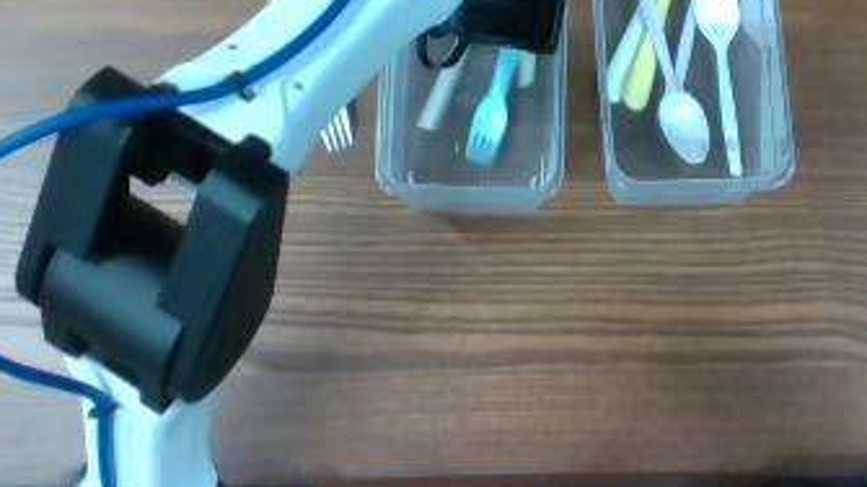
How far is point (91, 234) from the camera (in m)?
0.477
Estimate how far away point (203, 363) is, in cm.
48.1
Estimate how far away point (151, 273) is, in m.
0.490
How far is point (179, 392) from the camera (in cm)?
48.6
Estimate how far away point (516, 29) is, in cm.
77.1
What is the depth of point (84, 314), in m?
0.491
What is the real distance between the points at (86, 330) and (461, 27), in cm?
35.0
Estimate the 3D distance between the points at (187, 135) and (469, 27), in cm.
32.4
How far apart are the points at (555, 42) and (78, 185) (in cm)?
38.4
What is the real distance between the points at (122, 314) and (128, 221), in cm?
4.1
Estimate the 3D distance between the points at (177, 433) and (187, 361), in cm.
13.0
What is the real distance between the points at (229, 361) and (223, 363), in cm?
0.6
